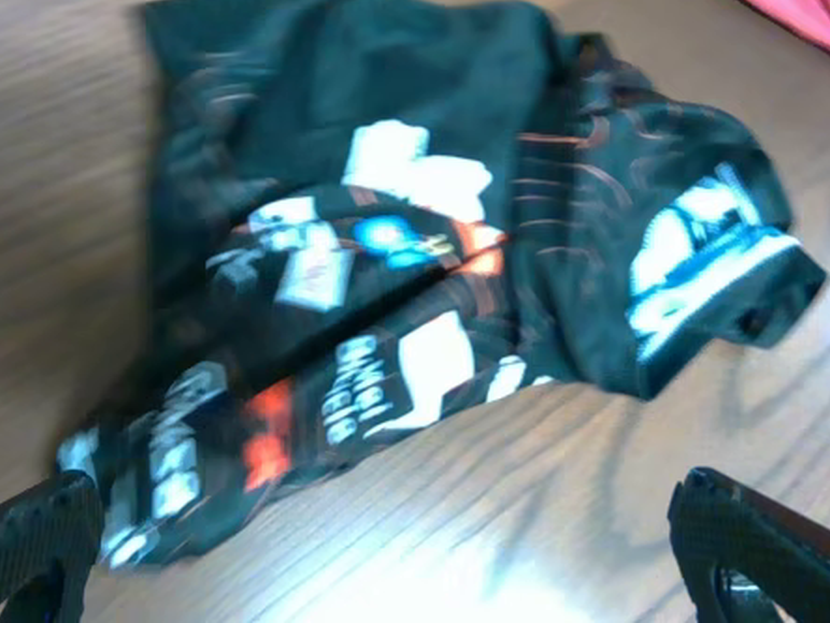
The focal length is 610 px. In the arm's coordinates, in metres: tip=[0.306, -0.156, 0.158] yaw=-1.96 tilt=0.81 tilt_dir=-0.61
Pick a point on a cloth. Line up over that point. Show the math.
Cloth: pixel (425, 167)
Where the gripper would land: (294, 496)
Offset right in the image ≈ 0.040 m
Offset up in the image ≈ 0.128 m
Image right, in the arm's axes = (cos(yaw), sin(yaw)) = (cos(-1.96), sin(-1.96)) = (-0.379, -0.925)
Image up, in the arm's axes = (-sin(yaw), cos(yaw)) = (0.925, -0.379)
Move = offset right × image right + offset up × image up = 0.040 × (-0.379, -0.925) + 0.128 × (0.925, -0.379) = (0.103, -0.086) m
Target = tip + move = (0.306, -0.156) + (0.103, -0.086) = (0.409, -0.242) m
Length of the move = √(0.103² + (-0.086)²) = 0.134 m
Lined up to begin with (within 0.02 m)? 0.134 ≥ 0.02, so no
